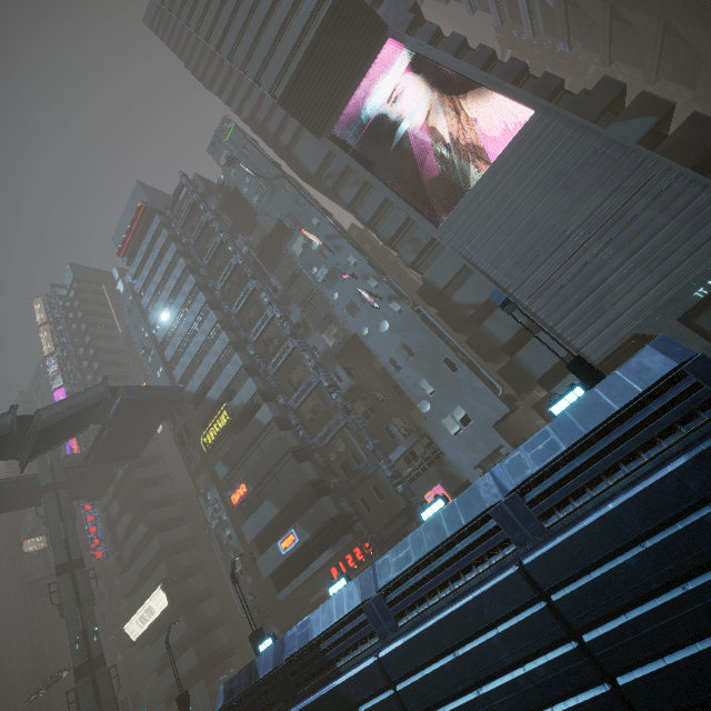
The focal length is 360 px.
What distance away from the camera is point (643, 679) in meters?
7.82

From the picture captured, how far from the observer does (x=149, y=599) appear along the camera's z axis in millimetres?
39438

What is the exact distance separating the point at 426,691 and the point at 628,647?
5841 mm

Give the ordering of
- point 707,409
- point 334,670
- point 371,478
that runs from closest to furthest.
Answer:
point 707,409 → point 334,670 → point 371,478

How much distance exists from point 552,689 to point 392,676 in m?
4.77

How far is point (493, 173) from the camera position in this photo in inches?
854

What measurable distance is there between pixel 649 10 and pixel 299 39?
34.2 metres

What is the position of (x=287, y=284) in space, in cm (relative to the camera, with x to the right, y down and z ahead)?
(-643, -664, 3344)

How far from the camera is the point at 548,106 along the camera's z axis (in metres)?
20.1

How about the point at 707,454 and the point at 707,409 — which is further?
the point at 707,409

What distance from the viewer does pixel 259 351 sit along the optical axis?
107 feet

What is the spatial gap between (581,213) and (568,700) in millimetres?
20108

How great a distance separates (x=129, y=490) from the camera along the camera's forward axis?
4566 cm

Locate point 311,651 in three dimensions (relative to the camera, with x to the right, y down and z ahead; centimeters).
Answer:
(-168, 1134, 1362)

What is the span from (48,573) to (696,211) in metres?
90.5

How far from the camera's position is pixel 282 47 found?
29453 millimetres

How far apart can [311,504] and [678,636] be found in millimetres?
21901

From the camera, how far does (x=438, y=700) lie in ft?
33.8

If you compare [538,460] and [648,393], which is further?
[538,460]

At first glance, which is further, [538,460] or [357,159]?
[357,159]

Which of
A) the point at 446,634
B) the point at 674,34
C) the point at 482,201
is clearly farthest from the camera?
the point at 674,34

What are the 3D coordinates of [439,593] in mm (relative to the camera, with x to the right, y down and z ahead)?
(2593, 7368, 10992)

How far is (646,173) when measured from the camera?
17.4 metres
